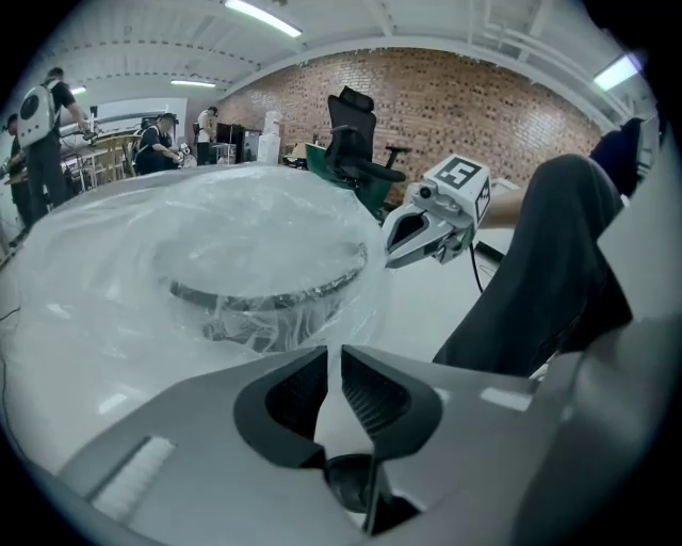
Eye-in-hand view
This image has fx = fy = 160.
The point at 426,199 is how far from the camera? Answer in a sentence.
Along the camera's viewing axis, the point at 426,199 is 8.1in out.

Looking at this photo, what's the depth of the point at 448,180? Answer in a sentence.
The z-distance from the camera to the point at 448,180 is 7.0in.

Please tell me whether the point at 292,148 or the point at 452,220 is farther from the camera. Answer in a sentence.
Out of the point at 292,148 and the point at 452,220, the one further from the camera is the point at 292,148.

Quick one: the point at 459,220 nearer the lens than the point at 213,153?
yes

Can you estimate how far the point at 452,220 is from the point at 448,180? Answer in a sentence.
From the point at 448,180 to the point at 452,220 it is 2.2in.

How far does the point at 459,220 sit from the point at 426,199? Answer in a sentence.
As the crow flies, the point at 426,199 to the point at 459,220 is 2.2in.

